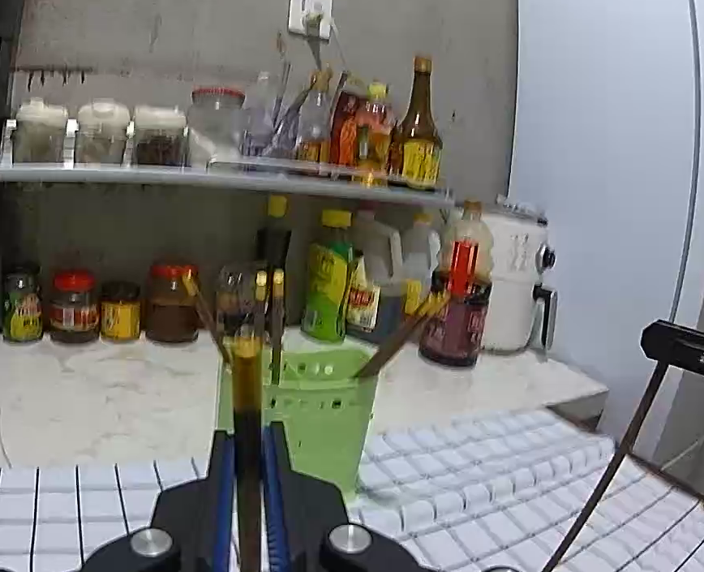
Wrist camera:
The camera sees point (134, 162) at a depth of 69.1 cm.
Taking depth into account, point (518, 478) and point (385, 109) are 65.8 cm apart.
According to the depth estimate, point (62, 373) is 60.4 cm from the camera.
